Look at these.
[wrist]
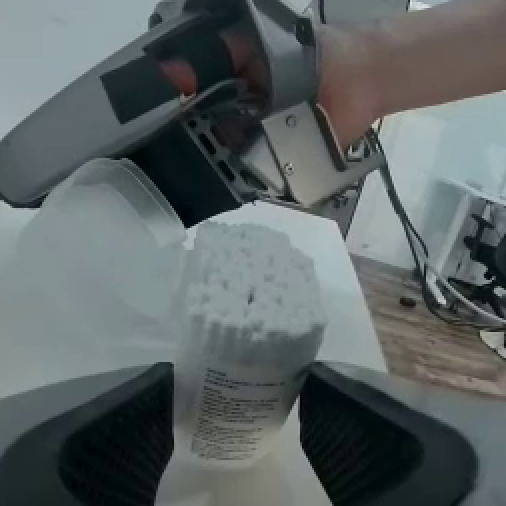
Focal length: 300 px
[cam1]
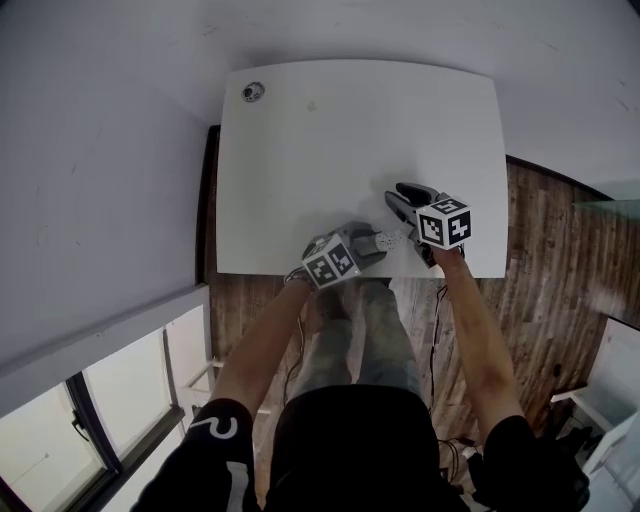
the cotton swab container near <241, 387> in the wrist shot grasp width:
3.9 centimeters
